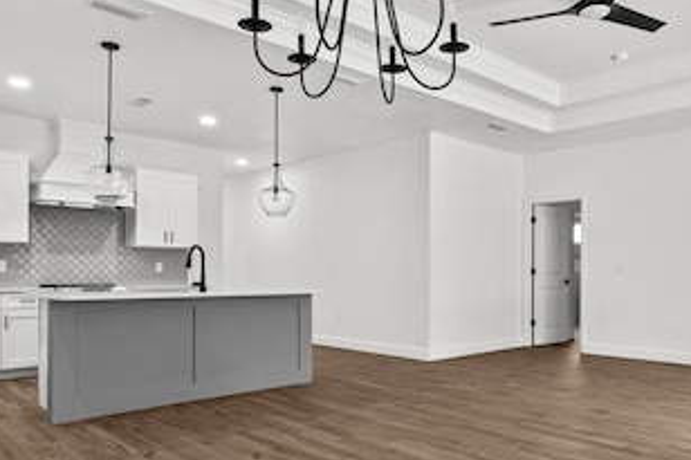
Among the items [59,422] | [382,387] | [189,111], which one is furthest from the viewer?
[189,111]

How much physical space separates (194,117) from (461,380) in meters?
4.06

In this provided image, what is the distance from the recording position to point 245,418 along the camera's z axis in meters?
4.51

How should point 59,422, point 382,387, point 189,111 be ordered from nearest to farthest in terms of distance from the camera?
point 59,422, point 382,387, point 189,111

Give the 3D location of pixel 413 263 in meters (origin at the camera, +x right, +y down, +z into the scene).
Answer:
(0.88, 0.44, 7.52)

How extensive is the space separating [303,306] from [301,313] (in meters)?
0.08

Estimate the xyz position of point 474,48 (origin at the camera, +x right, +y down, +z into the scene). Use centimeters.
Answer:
(118, -160, 546)

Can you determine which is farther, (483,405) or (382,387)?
(382,387)

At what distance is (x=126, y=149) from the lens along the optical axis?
781 cm

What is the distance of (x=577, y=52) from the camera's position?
5522 millimetres

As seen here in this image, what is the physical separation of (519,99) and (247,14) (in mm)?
3297

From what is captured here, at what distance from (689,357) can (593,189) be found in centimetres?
240

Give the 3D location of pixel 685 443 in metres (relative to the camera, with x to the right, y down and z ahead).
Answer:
(2.14, 1.34, 3.52)

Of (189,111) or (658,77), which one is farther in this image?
(189,111)

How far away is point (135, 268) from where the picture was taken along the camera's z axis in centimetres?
788

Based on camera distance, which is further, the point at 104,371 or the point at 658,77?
the point at 658,77

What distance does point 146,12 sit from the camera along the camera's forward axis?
14.0ft

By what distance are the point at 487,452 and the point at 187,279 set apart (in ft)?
18.2

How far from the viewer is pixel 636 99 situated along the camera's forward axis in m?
6.17

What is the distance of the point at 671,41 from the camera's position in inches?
204

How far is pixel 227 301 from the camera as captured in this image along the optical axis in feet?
18.0

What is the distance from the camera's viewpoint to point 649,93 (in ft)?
19.8

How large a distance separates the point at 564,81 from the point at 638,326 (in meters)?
3.09
